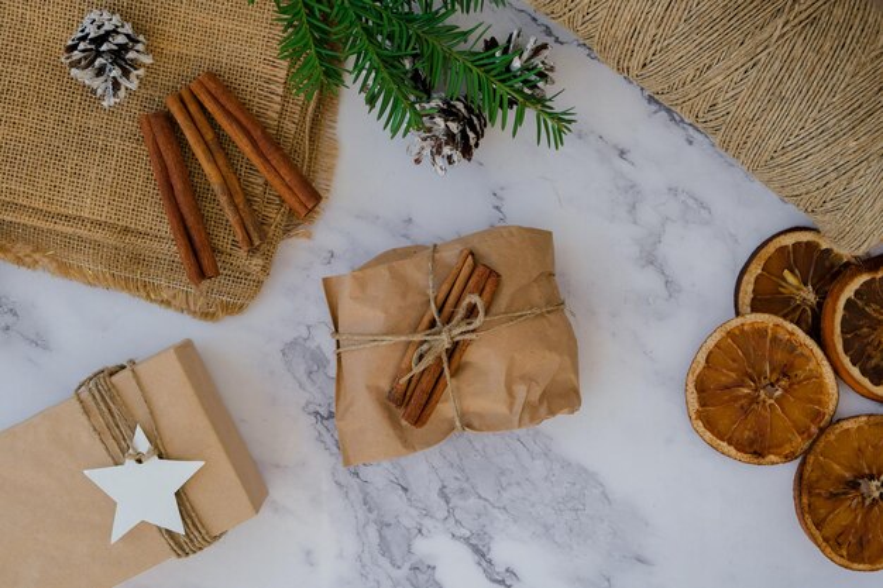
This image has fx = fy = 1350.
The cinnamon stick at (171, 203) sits 588 mm from the camera.
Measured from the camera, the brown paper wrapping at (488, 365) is 582 mm away.
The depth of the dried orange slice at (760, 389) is 606 mm.
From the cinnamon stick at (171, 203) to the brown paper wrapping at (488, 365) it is 155 mm.
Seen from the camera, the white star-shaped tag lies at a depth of 579 mm.
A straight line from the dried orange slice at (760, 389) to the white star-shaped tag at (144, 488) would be 275 mm long.
